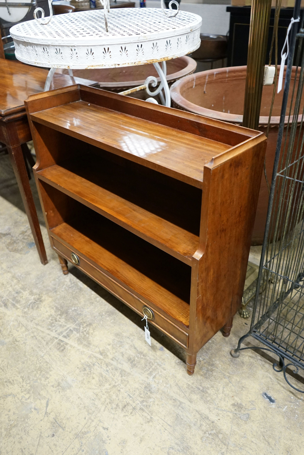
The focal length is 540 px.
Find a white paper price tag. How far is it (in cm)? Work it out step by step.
Position in the image: (146, 331)
Endpoints: (145, 314), (150, 345)
Apparent size = √((150 − 145)² + (345 − 314)²) = 31 px
Actual size ≈ 12.3 cm
Depth = focal length × actual size ÷ apparent size = 540 × 12.3 ÷ 31 = 214.3 cm
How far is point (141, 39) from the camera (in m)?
1.881
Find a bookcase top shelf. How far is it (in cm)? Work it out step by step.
Position in the image: (139, 131)
Endpoints: (31, 104), (255, 135)
Apparent size = √((255 − 31)² + (135 − 104)²) = 226 px
Actual size ≈ 79.8 cm
Depth = focal length × actual size ÷ apparent size = 540 × 79.8 ÷ 226 = 190.7 cm
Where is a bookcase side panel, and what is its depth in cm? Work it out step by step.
Position in the image: (226, 238)
Endpoints: (197, 349), (244, 151)
Apparent size = √((244 − 197)² + (349 − 151)²) = 204 px
Actual size ≈ 67.5 cm
Depth = focal length × actual size ÷ apparent size = 540 × 67.5 ÷ 204 = 178.7 cm
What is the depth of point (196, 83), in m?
2.773
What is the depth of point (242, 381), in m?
2.046
